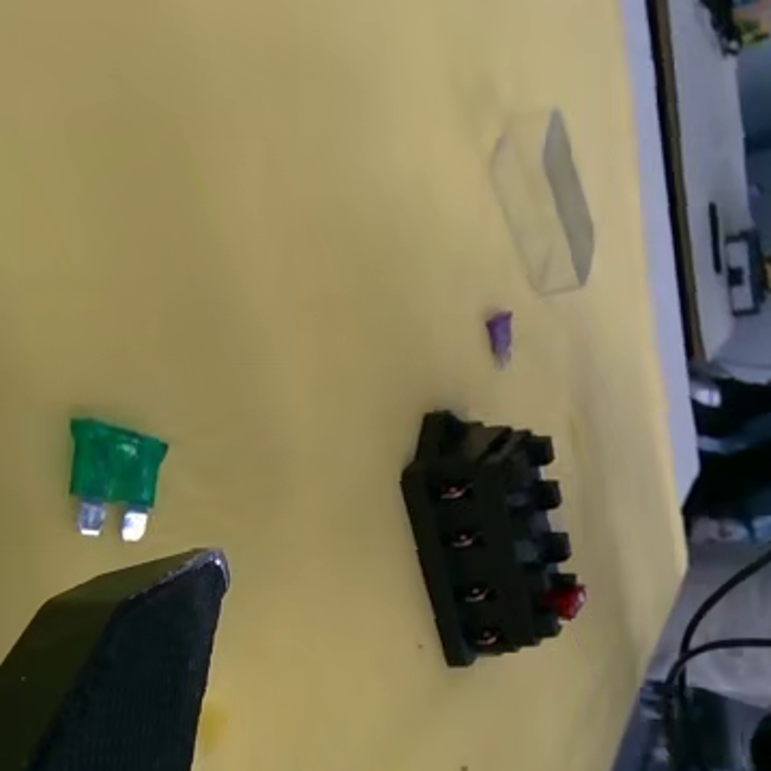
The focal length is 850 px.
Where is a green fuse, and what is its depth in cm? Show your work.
Position in the image: (112, 467)
Opposite edges: (72, 475), (157, 484)
Size in pixels = sqrt((157 - 72)^2 + (484 - 475)^2) = 85 px
Actual size: about 1.5 cm
Depth = focal length * actual size / size in pixels = 850 * 1.5 / 85 = 15.0 cm
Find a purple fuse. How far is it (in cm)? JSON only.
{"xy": [499, 336], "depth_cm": 31.1}
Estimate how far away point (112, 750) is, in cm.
7.0
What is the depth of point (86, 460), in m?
0.140
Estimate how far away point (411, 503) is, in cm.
24.1
